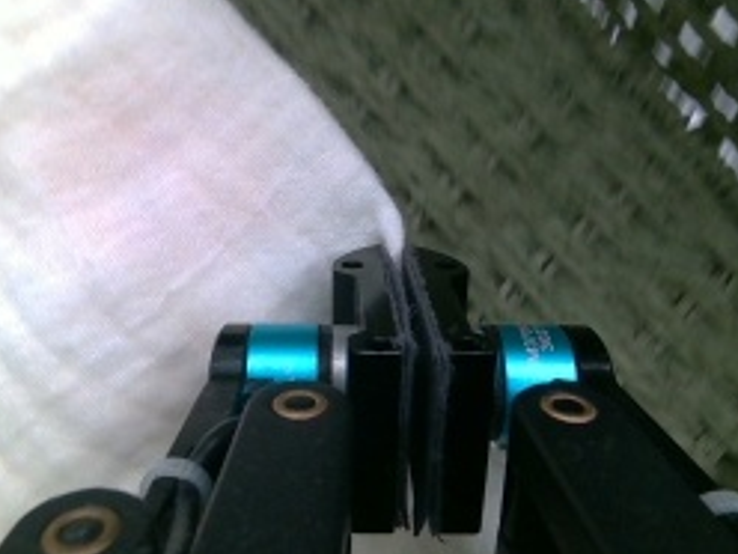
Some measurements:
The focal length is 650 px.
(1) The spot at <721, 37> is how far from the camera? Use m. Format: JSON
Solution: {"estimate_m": 0.115}
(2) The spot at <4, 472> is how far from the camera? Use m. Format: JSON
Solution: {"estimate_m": 0.124}
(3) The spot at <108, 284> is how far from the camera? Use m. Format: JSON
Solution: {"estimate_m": 0.124}
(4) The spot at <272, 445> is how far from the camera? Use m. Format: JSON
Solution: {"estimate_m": 0.066}
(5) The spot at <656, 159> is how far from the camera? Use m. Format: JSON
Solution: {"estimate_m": 0.139}
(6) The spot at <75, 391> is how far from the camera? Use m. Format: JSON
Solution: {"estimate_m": 0.125}
